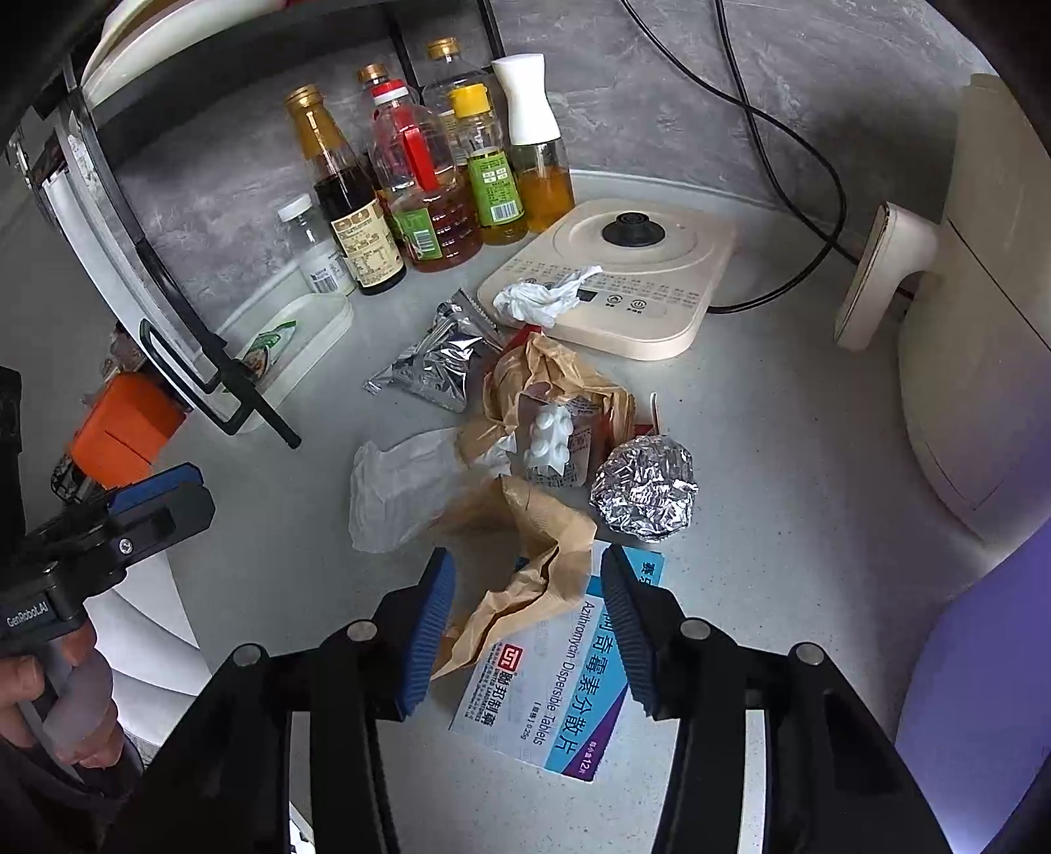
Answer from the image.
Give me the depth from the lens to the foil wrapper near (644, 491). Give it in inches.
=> Around 6.5 in.
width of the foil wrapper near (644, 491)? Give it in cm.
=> About 4.5 cm.
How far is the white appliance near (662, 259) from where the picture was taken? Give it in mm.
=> Around 278 mm.
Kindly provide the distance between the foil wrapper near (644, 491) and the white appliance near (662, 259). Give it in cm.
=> approx 21.0 cm
